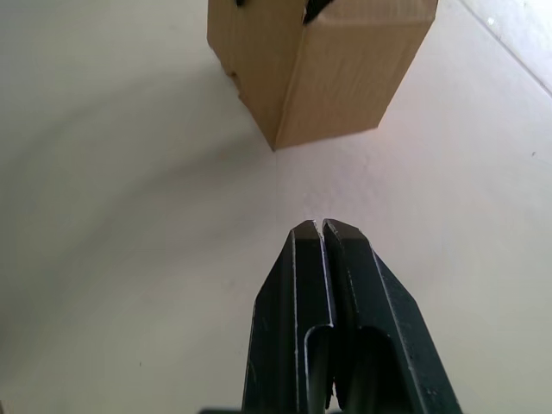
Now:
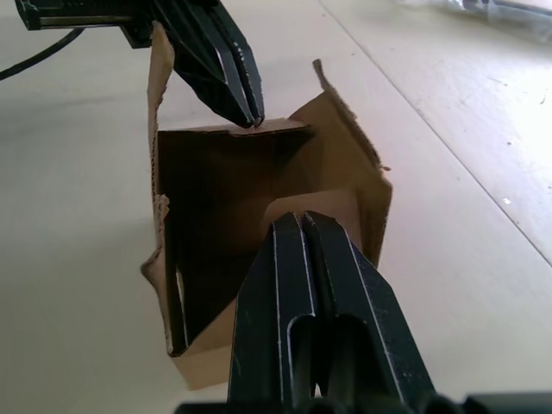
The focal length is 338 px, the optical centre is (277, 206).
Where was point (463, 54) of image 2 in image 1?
out of view
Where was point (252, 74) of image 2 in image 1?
out of view
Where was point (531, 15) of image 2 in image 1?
out of view
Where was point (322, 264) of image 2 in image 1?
on the gripper
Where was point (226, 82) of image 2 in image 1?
out of view
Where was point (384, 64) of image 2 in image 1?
out of view
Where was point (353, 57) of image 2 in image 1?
out of view
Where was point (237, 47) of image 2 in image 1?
out of view
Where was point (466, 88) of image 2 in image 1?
out of view
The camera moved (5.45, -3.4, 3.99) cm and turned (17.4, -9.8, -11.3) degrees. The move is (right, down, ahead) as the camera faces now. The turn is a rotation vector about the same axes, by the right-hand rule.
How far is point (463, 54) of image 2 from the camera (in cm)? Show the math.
Same point in image 1: out of view, so can't triangulate
Depth by eye ~ 34.0 cm
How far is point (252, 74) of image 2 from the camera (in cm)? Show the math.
Same point in image 1: out of view, so can't triangulate
Depth by eye ~ 13.7 cm
